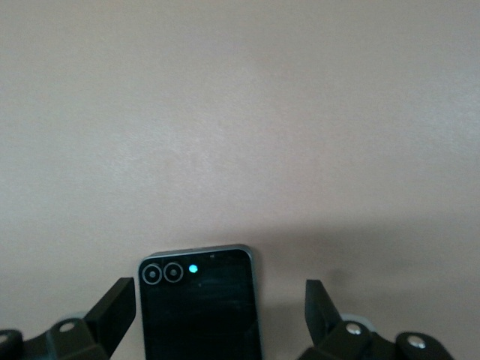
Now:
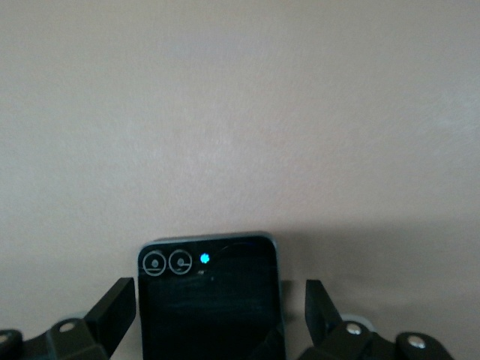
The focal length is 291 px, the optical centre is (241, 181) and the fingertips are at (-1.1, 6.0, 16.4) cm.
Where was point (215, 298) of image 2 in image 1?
[203, 301]
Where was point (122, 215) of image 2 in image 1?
[123, 233]
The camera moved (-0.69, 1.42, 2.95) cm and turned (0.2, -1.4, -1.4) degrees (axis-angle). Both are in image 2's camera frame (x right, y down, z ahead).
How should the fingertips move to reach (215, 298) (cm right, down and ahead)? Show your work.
In image 1: (203, 301)
Lens distortion: small
Without the rotation = (203, 301) rotated by (-0.2, 1.4, 1.4) degrees = (207, 301)
Shift in x = 207 − 215 = -8 px, too small to triangulate
Depth ≈ 14.0 cm
Right of the camera = (x − centre x) × depth ÷ focal length = (215 − 241) × 14.0 ÷ 291 = -1.3 cm
Down from the camera = (y − centre y) × depth ÷ focal length = (298 − 181) × 14.0 ÷ 291 = 5.6 cm
Offset = (right, down, depth) − fingertips = (-1.3, 5.6, 14.0) − (-1.1, 6.0, 16.4) = (-0.2, -0.4, -2.4) cm
Would closing now pinch that exact spot? yes
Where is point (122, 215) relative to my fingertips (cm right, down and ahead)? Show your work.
In image 1: (123, 233)
Lens distortion: small
Without the rotation = (123, 233) rotated by (-0.2, 1.4, 1.4) degrees = (130, 231)
Shift in y = 231 − 215 = 16 px
Pixels from centre = 231 − 181 = 50 px
Depth = (focal length × move down − pixels from centre × move ahead) ÷ shift = (291 × 1.42 − 50 × 2.95) ÷ 16 = (413.22 − 147.5) ÷ 16 = 265.72 ÷ 16 = 16.6 cm
Right of the camera = (x − centre x) × depth ÷ focal length = (122 − 241) × 16.6 ÷ 291 = -6.8 cm
Down from the camera = (y − centre y) × depth ÷ focal length = (215 − 181) × 16.6 ÷ 291 = 1.9 cm
Offset = (right, down, depth) − fingertips = (-6.8, 1.9, 16.6) − (-1.1, 6.0, 16.4) = (-5.7, -4.1, 0.2) cm
Would closing now pinch that exact spot? no
